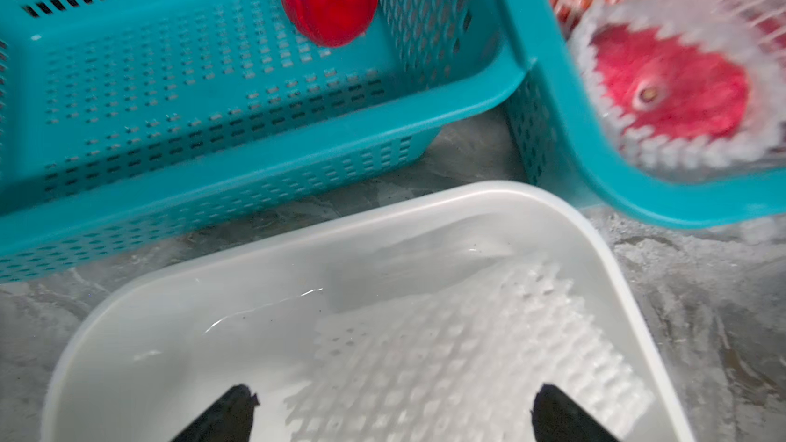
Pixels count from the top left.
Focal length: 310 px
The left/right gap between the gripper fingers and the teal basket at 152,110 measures 18.4 centimetres left.
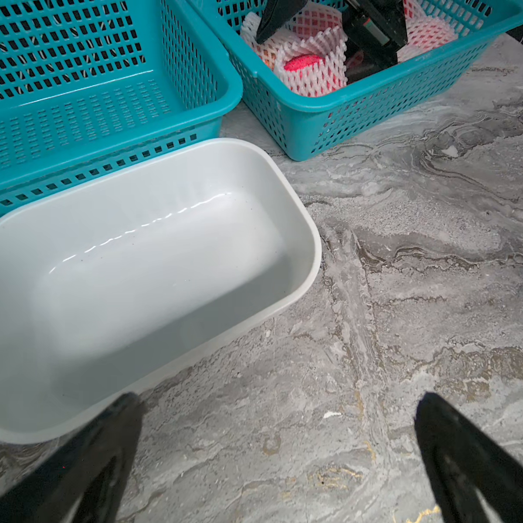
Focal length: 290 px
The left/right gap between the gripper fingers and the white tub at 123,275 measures 14.7 centimetres left.
